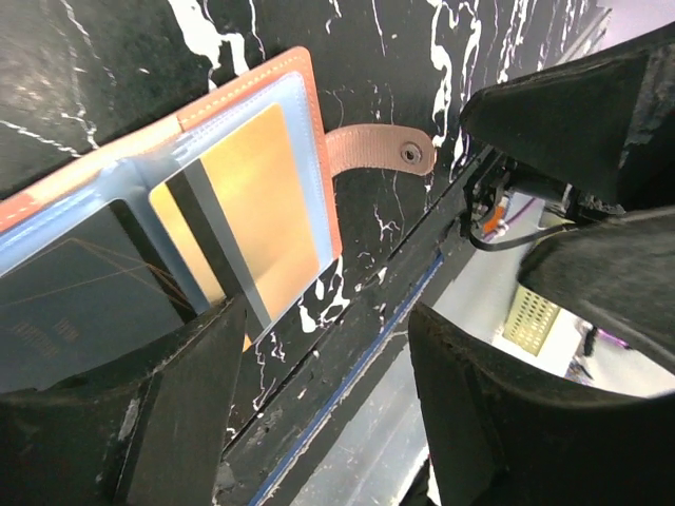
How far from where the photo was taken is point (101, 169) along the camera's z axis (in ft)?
0.348

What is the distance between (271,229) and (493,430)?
11.2cm

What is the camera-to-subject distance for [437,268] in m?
0.367

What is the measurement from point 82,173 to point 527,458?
0.373ft

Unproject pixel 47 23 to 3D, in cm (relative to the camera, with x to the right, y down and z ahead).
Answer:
(-6.3, -5.2, 9.2)

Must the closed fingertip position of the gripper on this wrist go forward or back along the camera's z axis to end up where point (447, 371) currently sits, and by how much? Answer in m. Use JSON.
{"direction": "back", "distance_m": 0.050}

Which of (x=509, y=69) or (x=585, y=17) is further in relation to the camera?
(x=585, y=17)

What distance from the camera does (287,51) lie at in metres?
0.148

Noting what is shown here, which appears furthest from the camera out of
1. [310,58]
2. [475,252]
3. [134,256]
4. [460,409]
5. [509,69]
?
[475,252]

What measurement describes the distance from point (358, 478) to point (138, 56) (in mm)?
434

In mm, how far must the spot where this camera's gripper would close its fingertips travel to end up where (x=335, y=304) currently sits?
99

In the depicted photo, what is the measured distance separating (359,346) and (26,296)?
0.763ft

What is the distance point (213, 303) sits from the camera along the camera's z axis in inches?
5.93

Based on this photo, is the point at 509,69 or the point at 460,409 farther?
the point at 509,69

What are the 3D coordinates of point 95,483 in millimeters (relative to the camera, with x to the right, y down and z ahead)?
(-35, 34, 61)

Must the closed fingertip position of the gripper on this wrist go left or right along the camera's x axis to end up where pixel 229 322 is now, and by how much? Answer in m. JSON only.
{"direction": "left", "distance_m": 0.030}

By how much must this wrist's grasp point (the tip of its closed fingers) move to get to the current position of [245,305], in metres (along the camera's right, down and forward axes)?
(-0.031, 0.000, 0.013)

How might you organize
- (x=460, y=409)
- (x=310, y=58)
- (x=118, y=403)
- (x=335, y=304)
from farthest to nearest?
1. (x=335, y=304)
2. (x=310, y=58)
3. (x=460, y=409)
4. (x=118, y=403)

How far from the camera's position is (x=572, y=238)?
0.076 m

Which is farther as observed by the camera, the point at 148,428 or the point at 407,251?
the point at 407,251

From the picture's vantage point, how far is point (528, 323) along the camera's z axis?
82.2cm

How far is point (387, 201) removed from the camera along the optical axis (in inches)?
9.89

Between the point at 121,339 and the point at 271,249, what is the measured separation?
6.4cm

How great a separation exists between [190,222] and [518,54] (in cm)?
32.4

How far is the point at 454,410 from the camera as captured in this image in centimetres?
9.4

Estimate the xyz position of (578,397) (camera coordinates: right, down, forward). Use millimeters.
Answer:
(39, 22, 64)

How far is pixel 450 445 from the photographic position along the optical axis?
96 millimetres
